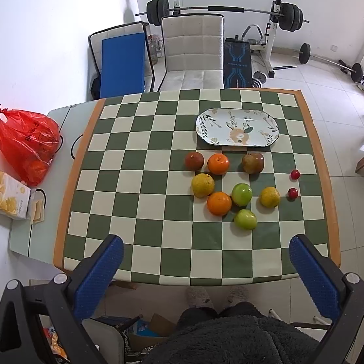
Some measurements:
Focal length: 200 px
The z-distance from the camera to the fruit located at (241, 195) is 51.1cm.
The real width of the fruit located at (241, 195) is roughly 5.5cm.
